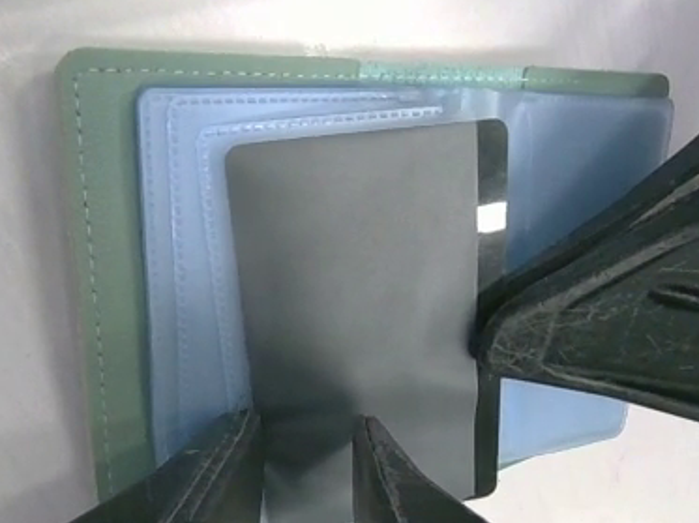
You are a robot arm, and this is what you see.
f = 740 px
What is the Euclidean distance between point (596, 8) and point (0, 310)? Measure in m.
0.161
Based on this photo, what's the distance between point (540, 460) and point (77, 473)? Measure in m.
0.137
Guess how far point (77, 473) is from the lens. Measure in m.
0.134
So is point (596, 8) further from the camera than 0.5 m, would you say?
No.
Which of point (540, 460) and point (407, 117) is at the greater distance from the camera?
point (540, 460)
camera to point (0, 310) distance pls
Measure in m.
0.123
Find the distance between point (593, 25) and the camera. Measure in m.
0.197
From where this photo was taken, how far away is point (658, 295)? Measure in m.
0.145
